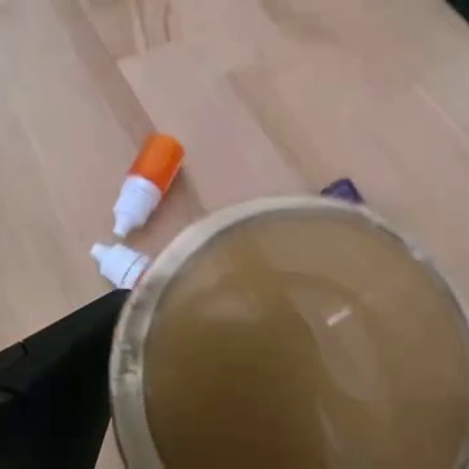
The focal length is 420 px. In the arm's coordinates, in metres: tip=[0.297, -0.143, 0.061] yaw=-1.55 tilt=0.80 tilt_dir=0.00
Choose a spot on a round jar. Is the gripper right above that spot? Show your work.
Round jar: at (301, 344)
Going straight down, the gripper lands at: (258, 311)
Gap right in the image ≈ 0.003 m
Gap up in the image ≈ -0.016 m
Image right, in the arm's axes = (cos(yaw), sin(yaw)) = (cos(-1.55), sin(-1.55)) = (0.021, -1.000)
Image up, in the arm's axes = (-sin(yaw), cos(yaw)) = (1.000, 0.021)
Move = gap right × image right + gap up × image up = 0.003 × (0.021, -1.000) + (-0.016) × (1.000, 0.021) = (-0.016, -0.003) m
Target = tip + move = (0.297, -0.143) + (-0.016, -0.003) = (0.281, -0.146) m
Length of the move = √((-0.016)² + (-0.003)²) = 0.016 m
Lined up (within 0.02 m)? 0.016 < 0.02, so yes
